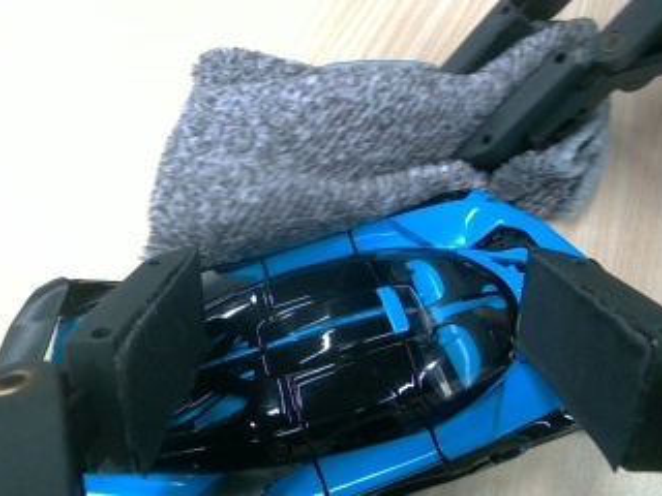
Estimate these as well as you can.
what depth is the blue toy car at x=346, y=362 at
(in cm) 9.3 centimeters
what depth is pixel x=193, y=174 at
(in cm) 11.7 centimeters
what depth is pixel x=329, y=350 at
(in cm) 9.4 centimeters
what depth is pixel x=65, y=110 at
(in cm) 19.4 centimeters
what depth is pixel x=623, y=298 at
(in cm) 6.9 centimeters
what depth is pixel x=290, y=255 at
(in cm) 12.1 centimeters
